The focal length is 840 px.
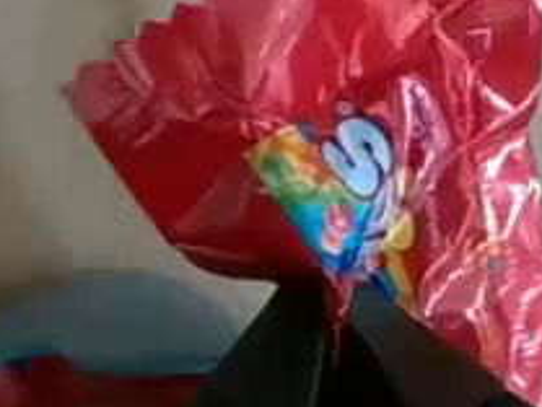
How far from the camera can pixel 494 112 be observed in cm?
11.6

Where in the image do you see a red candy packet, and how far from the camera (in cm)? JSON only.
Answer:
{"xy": [374, 162], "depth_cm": 10.6}

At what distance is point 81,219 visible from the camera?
0.747ft

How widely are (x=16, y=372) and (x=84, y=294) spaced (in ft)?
0.088

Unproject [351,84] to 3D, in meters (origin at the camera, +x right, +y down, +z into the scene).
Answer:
(0.010, -0.015, 0.103)

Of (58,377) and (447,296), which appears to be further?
(58,377)

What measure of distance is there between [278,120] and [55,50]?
0.136m

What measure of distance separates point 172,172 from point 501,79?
0.049 m

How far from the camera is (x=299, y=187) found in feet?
0.322

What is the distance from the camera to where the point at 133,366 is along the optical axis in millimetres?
238

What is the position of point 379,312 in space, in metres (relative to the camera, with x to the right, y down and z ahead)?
(0.012, 0.012, 0.095)

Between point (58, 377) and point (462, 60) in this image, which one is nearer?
point (462, 60)

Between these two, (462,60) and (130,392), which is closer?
(462,60)

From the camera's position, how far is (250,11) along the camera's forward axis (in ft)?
0.307

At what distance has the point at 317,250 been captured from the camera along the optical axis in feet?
0.323

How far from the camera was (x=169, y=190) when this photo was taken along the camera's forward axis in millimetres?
98

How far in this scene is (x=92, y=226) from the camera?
0.229 m

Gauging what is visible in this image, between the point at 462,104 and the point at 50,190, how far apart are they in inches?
5.50
